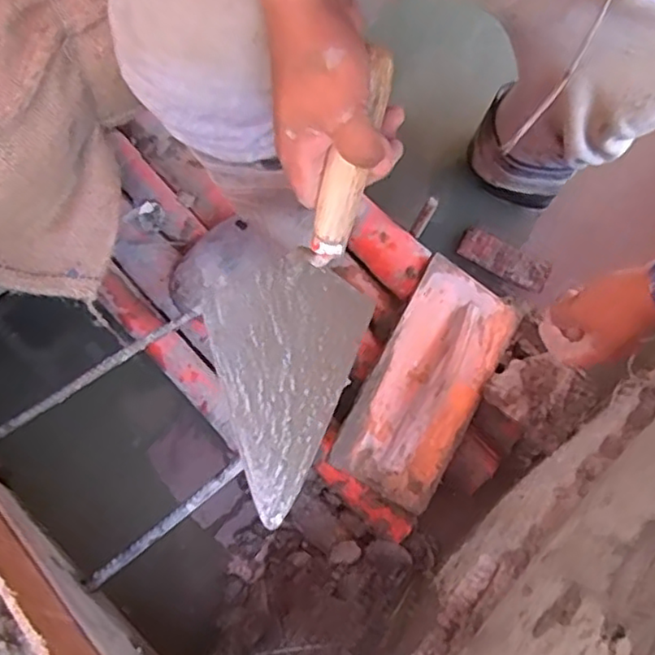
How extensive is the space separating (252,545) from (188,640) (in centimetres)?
14.6

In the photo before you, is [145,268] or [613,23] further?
[145,268]

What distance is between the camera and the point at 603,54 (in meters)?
0.605

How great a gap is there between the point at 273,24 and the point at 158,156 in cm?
62.6

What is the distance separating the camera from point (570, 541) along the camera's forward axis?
60.6cm

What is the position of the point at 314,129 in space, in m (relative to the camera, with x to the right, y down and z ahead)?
(-0.008, -0.123, 0.406)

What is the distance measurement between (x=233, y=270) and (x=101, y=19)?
1.130 feet

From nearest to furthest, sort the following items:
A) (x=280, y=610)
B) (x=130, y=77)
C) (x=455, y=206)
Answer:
(x=130, y=77) < (x=280, y=610) < (x=455, y=206)

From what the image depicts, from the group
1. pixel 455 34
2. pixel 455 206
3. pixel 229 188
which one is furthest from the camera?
pixel 455 34

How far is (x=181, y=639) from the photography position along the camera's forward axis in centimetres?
87.3

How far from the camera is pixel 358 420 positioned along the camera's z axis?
86.9 cm

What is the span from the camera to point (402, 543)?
0.887 m

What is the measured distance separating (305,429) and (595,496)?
305 millimetres

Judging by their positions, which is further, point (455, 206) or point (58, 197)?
point (455, 206)

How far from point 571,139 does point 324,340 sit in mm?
412

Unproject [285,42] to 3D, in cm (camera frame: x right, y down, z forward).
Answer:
(-2.4, -16.6, 37.9)

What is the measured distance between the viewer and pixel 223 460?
93.6cm

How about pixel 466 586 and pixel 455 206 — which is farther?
pixel 455 206

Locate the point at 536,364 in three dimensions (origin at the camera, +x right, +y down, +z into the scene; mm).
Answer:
(295, 52, 920)

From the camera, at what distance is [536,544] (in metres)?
0.651

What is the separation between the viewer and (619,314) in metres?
0.559

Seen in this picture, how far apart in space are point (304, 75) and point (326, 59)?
0.051ft

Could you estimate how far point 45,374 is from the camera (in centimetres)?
96.0
